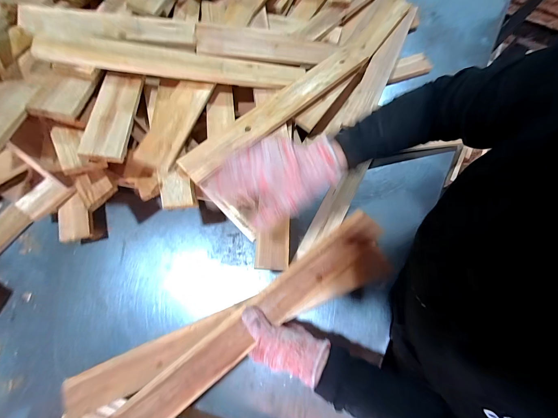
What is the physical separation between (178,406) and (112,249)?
14.38 inches

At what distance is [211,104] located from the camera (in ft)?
1.714

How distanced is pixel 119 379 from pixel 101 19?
0.634 meters

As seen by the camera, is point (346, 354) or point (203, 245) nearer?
point (346, 354)

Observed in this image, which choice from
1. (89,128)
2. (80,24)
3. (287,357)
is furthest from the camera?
(80,24)

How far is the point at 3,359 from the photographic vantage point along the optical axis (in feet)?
1.552

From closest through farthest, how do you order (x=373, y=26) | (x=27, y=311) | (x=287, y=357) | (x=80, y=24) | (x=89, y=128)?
(x=287, y=357), (x=89, y=128), (x=80, y=24), (x=27, y=311), (x=373, y=26)

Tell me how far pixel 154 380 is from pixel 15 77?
21.07 inches

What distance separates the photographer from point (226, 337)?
376mm

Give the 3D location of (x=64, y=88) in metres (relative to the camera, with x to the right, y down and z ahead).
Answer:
(-0.365, -0.206, 0.416)

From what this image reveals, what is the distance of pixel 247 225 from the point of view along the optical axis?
1.481 feet

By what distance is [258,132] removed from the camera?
1.570 feet

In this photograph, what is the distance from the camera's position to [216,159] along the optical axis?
17.59 inches

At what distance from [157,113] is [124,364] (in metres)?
0.432

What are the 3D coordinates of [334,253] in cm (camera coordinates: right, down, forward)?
(9.3, 7.4, 40.6)

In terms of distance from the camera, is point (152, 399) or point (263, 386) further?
point (263, 386)

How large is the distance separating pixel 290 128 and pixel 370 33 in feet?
1.194

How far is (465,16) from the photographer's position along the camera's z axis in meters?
0.791

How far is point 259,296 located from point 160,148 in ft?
1.011

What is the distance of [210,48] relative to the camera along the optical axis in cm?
49.9

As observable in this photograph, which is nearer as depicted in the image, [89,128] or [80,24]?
[89,128]

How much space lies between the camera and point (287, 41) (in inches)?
22.41

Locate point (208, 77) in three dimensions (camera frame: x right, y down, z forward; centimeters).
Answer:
(-14.4, -26.6, 49.5)
